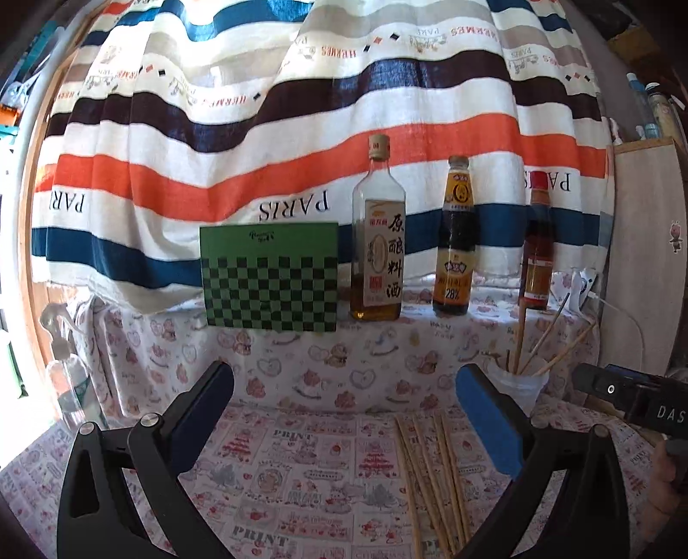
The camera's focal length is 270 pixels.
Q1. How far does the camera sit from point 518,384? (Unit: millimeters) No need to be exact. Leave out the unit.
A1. 264

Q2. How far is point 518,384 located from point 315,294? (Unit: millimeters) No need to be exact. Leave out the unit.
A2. 282

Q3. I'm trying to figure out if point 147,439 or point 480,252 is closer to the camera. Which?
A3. point 147,439

